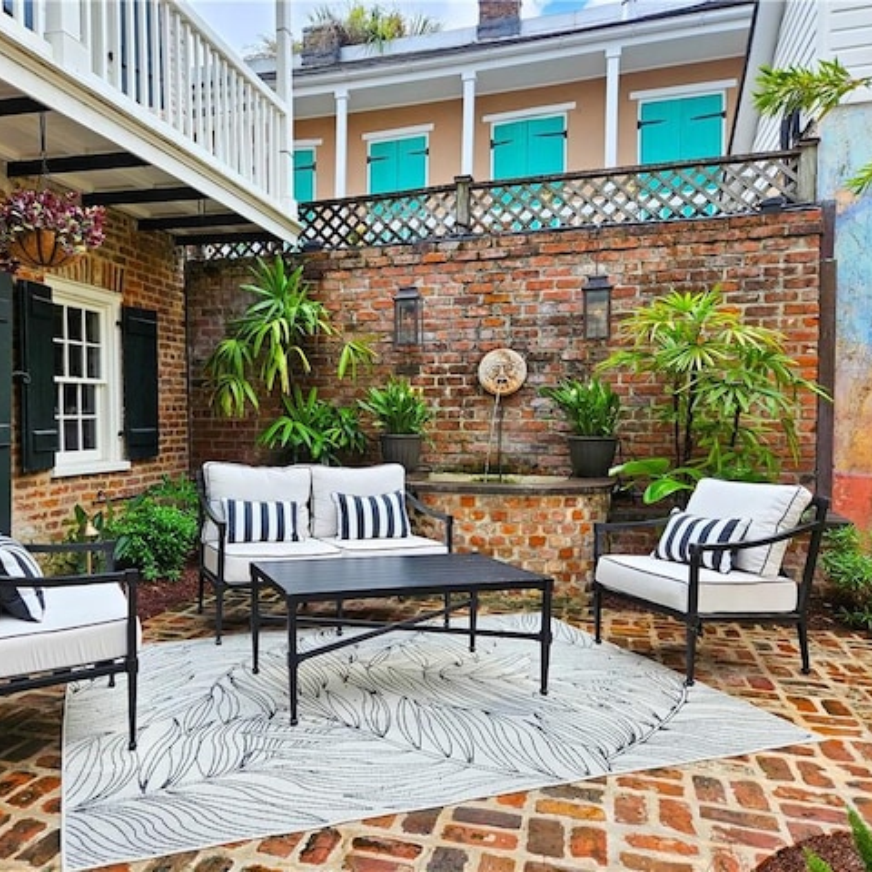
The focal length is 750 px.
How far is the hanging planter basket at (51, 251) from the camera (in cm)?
403.5
